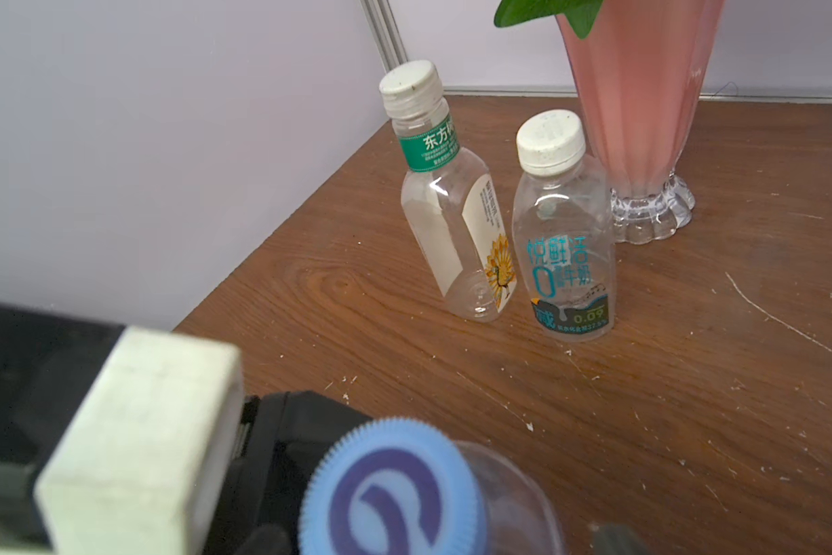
**Question:** If a vertical line swept across the image from right to left, which would it hit last: the white cap at (550, 136) or the blue cap at (392, 515)?
**Answer:** The blue cap

**Question:** Would taping a card over the left half of the image leave the pink vase mostly uncovered?
**Answer:** Yes

**Question:** Which would survive longer if the image were gradually cropped from the right: the pink vase or the blue cap at (392, 515)?
**Answer:** The blue cap

**Question:** Which of the pink vase or the blue cap at (392, 515) could the wrist camera touch with a shorter straight move?
**Answer:** The blue cap

**Question:** If the camera's far clipping plane were pulled steadily inward, which of the white cap at (550, 136) or the blue cap at (392, 515) would get clipped first?
**Answer:** The white cap

**Question:** If the photo were mistakenly rotated 180 degrees and then flipped left-to-right, which side of centre would the white cap at (550, 136) be on, right or left?
**Answer:** Right

